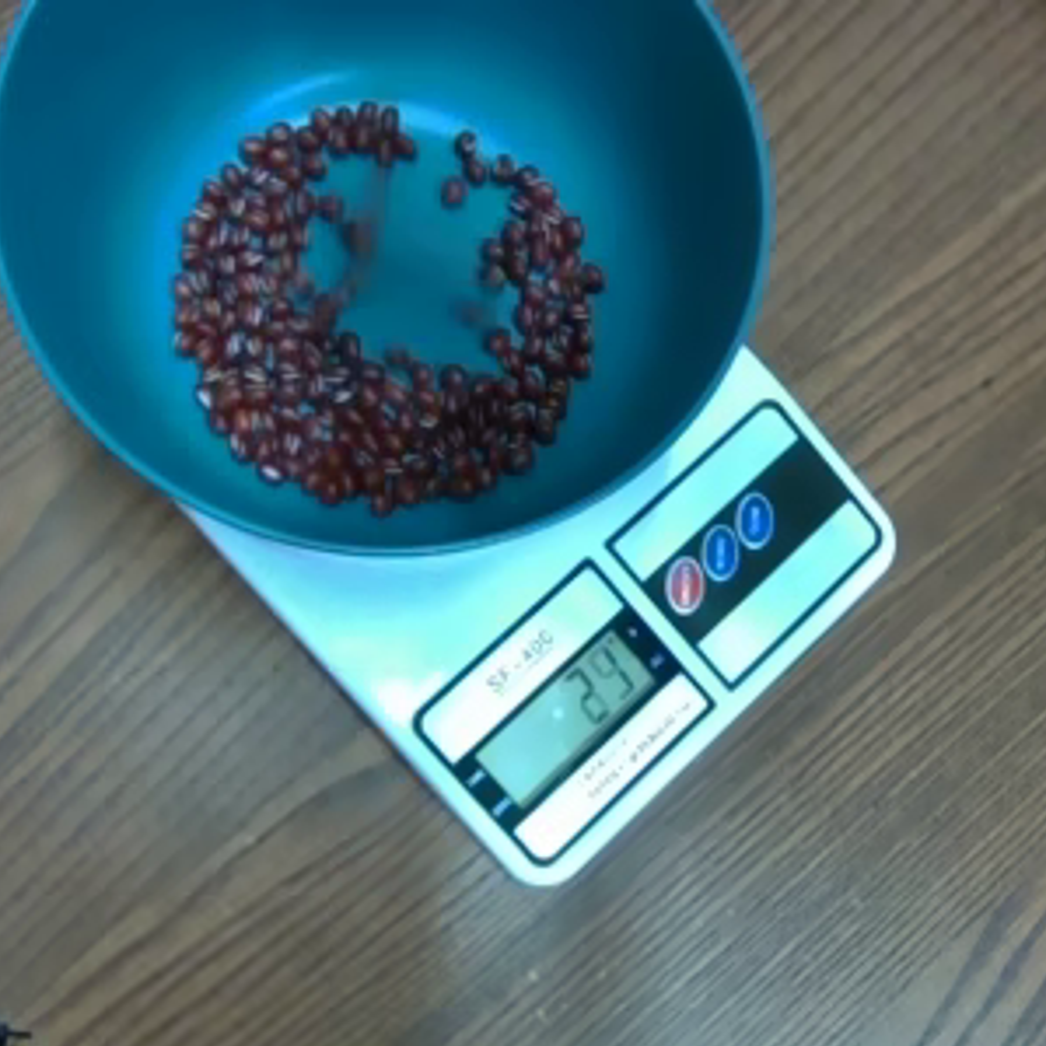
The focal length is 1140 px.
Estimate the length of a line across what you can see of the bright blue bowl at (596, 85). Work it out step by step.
Actual size ≈ 16.0 cm
Edge pixels: (1, 276), (764, 276)
Apparent size = 764 − 1 = 763 px
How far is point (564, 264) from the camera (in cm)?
30.5
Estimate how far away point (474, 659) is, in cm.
30.9
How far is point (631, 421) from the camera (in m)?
0.283
